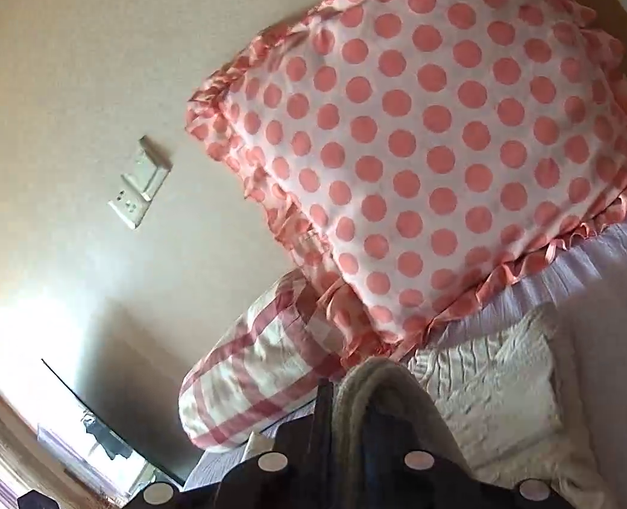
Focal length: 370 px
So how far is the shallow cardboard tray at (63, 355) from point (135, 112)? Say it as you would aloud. no shallow cardboard tray in this image
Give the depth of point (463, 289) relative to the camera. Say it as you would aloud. forty centimetres
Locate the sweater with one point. (497, 386)
